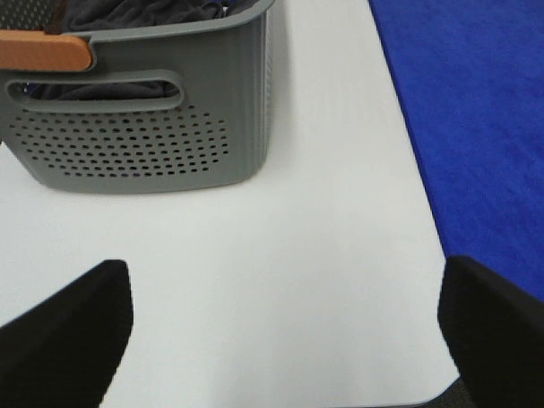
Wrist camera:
Q1. Find the depth of the grey basket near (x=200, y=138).
Options: 0.701 m | 0.368 m
A1. 0.368 m

Q2. sideways offset the orange handle vs gripper
Options: right 0.149 m | left 0.149 m
A2. left 0.149 m

Q3. Estimate the left/right move needed to align the gripper with the grey basket.
Options: left 0.067 m | right 0.067 m
A3. left 0.067 m

Q4. Along the gripper's pointing direction, how far is the fingertip plane from the orange handle?
Options: 0.748 m | 0.183 m | 0.370 m
A4. 0.183 m

